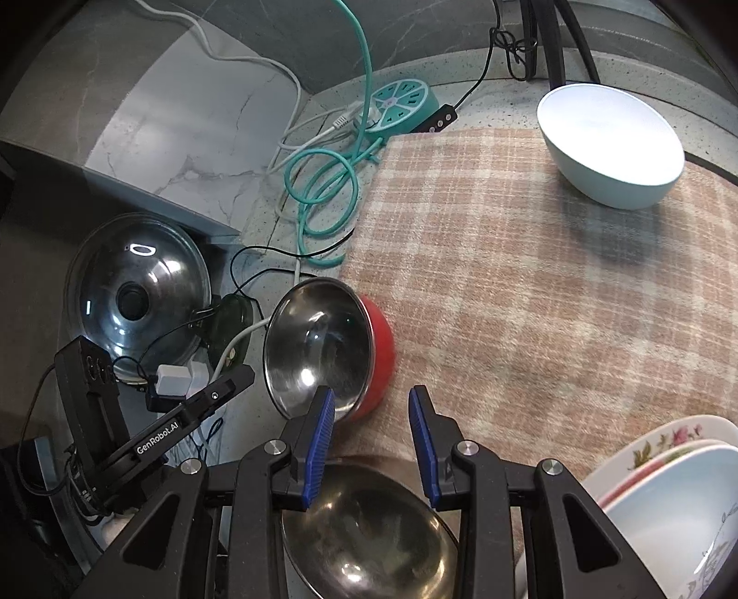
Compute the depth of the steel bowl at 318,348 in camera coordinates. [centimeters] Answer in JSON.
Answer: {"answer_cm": 22.8}
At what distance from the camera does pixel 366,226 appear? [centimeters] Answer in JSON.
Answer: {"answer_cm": 25.6}
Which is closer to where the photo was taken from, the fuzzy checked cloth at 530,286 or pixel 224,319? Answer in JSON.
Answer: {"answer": "fuzzy checked cloth at 530,286"}
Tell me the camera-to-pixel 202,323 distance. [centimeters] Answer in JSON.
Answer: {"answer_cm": 42.9}
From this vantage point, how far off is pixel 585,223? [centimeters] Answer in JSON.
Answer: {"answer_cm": 15.2}
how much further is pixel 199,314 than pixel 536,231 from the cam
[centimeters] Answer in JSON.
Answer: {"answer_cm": 25.1}
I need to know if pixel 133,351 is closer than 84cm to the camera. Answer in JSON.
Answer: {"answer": true}
